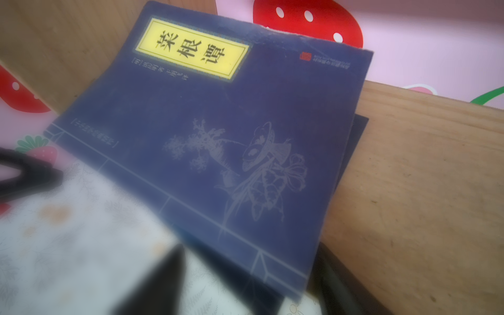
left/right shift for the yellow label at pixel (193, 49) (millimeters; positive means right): -43
